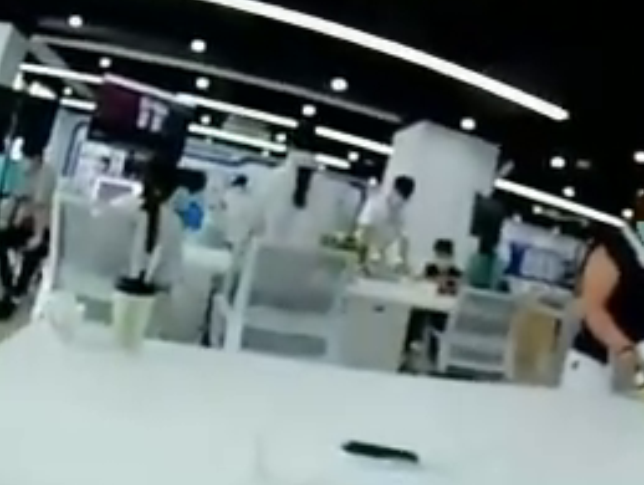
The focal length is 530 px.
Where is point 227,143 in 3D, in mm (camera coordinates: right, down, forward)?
(-1114, -1109, 5906)

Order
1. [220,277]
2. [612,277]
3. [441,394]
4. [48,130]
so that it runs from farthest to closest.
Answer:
[48,130] → [220,277] → [612,277] → [441,394]

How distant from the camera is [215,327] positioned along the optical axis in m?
2.43

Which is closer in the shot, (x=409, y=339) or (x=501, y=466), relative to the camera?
(x=501, y=466)

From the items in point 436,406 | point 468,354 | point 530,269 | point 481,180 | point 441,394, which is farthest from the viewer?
point 481,180

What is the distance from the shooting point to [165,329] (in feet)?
8.42

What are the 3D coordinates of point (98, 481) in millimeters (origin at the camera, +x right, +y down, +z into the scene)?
(-279, 257, 531)

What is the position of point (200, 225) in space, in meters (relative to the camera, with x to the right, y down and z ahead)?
(-1.383, -0.203, 5.838)

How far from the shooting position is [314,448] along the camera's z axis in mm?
756

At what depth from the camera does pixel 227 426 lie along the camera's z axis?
778 millimetres

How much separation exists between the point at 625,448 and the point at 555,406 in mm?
296

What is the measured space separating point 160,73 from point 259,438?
5843 millimetres

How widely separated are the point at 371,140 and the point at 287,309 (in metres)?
4.19

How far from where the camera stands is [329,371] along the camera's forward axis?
121.1cm

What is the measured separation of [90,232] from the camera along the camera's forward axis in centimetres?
204.3

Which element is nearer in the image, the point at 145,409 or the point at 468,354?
the point at 145,409

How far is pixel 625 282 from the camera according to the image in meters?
1.61

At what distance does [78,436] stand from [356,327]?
2505 millimetres

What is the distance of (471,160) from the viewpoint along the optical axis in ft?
18.64

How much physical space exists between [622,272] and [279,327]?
4.545 feet

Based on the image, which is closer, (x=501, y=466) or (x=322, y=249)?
(x=501, y=466)

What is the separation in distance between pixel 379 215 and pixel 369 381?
3384 millimetres

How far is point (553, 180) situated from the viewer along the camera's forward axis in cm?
531.4
